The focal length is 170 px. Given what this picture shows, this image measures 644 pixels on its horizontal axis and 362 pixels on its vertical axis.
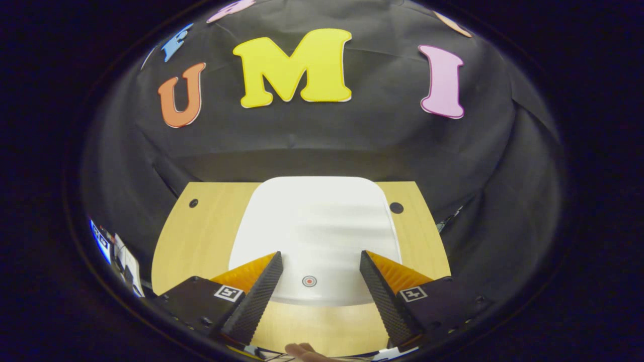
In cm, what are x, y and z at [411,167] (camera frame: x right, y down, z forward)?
(34.4, -8.5, 55.7)

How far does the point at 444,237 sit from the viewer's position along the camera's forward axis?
0.780m

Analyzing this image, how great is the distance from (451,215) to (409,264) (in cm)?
63.8

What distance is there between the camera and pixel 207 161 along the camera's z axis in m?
0.569

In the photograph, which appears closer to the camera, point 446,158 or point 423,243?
point 423,243

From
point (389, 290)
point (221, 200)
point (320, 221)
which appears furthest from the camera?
point (221, 200)

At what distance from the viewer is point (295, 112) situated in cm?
44.1

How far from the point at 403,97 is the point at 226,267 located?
0.804m

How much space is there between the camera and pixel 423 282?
7.3 cm

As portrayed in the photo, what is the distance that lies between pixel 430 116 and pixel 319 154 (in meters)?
0.408

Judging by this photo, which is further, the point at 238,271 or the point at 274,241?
the point at 274,241

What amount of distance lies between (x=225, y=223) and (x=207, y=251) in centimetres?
14.6

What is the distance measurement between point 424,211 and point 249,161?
0.718 metres

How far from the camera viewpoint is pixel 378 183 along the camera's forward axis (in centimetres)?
64.2

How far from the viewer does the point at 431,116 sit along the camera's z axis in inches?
14.83

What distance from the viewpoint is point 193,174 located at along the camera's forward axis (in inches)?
24.93

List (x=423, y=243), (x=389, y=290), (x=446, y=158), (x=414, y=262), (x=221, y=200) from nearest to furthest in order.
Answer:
(x=389, y=290), (x=414, y=262), (x=423, y=243), (x=446, y=158), (x=221, y=200)

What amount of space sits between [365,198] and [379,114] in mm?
342

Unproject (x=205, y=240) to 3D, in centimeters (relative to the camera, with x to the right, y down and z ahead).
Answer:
(-43.8, 22.7, 44.3)

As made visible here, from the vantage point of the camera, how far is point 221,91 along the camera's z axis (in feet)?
1.185

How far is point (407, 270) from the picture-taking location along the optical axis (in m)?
0.096

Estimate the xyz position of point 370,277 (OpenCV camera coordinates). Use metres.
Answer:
(0.040, 0.087, 0.111)

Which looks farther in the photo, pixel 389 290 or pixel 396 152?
pixel 396 152
